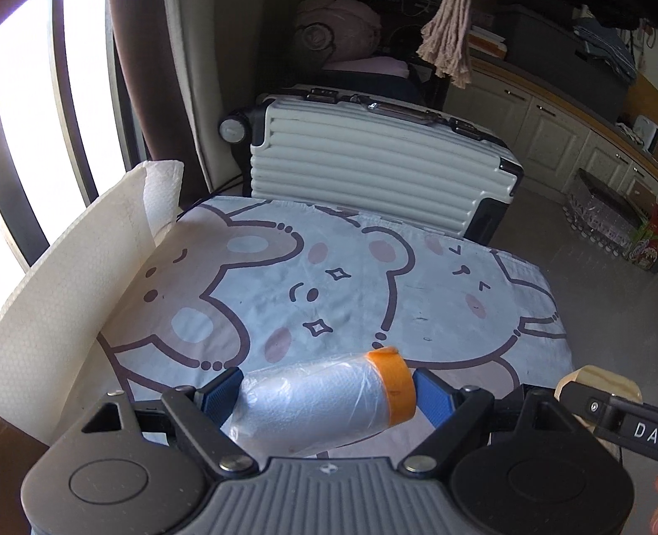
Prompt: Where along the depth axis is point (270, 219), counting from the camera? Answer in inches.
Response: approximately 21.1 inches

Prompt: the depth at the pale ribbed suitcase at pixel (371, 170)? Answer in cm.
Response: approximately 51.8 centimeters

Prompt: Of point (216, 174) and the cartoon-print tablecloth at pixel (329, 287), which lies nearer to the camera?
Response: the cartoon-print tablecloth at pixel (329, 287)

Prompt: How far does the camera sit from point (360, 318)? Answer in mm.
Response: approximately 412 millimeters

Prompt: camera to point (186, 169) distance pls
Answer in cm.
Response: approximately 52.5 centimeters

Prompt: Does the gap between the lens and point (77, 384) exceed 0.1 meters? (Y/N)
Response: Y

